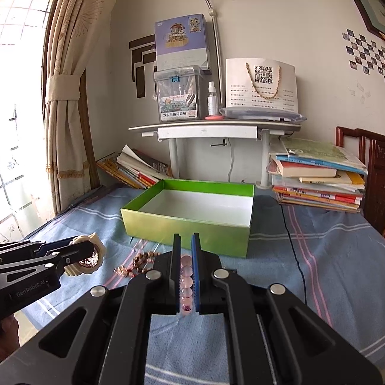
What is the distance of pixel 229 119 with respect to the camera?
408mm

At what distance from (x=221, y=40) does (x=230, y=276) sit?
0.78 metres

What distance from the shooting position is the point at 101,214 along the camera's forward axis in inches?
20.04

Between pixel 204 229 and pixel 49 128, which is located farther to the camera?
pixel 49 128

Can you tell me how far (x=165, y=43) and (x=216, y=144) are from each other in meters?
0.45

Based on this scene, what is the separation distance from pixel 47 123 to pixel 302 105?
90.1 cm

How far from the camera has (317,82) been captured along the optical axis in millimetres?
490

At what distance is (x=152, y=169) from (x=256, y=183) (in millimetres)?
396

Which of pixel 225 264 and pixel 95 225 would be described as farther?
pixel 95 225

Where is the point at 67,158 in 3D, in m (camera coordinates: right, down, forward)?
(-0.418, -0.114, 0.500)

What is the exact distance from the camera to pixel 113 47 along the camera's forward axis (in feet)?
1.98

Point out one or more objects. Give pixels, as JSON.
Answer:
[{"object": "pink bead bracelet", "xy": [187, 281]}, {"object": "black cable", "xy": [292, 246]}, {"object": "brown bead string", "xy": [141, 260]}]

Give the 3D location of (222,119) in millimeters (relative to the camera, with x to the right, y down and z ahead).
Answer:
(75, -182, 427)

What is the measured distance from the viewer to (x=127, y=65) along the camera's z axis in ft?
2.10

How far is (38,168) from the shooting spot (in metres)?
0.52

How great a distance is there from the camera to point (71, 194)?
54.7cm

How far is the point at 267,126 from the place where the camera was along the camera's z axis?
1.250ft
